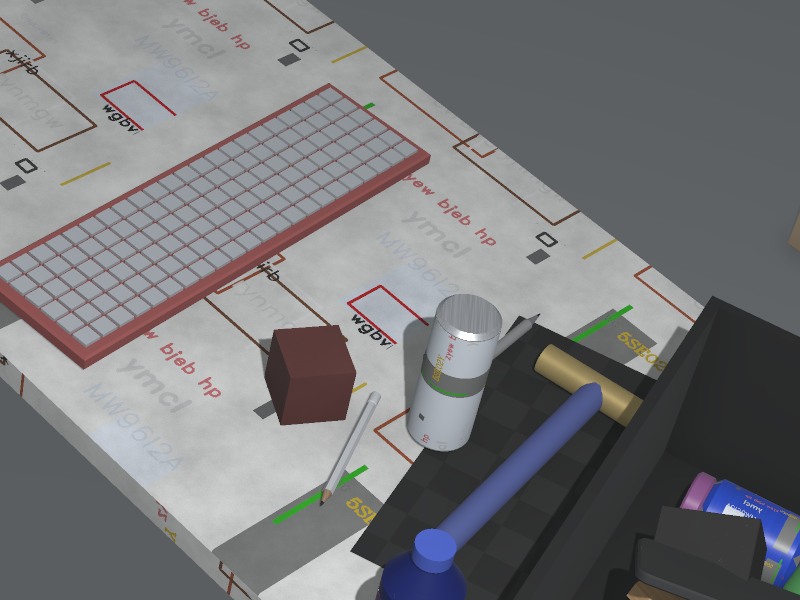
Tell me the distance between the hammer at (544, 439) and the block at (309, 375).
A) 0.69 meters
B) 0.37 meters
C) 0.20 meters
C) 0.20 meters
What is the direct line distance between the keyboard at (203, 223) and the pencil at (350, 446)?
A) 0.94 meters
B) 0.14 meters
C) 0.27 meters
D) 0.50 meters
C) 0.27 meters
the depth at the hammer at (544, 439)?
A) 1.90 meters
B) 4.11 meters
A) 1.90 meters
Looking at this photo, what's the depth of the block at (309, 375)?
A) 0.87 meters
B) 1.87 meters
B) 1.87 meters
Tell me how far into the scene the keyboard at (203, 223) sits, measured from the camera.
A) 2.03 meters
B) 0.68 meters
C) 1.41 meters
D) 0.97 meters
A) 2.03 meters
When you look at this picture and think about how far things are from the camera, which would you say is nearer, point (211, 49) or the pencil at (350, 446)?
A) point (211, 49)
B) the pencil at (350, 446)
B) the pencil at (350, 446)
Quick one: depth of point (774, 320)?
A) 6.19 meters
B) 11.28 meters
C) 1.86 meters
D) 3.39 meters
D) 3.39 meters
